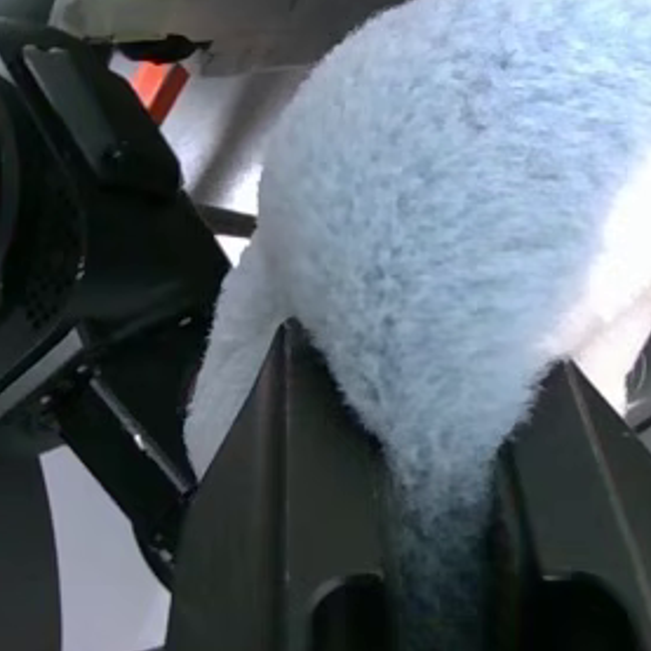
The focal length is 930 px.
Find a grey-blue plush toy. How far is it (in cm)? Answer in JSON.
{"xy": [492, 172], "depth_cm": 7.2}
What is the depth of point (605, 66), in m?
0.07
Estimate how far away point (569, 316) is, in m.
0.07
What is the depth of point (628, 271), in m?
0.07
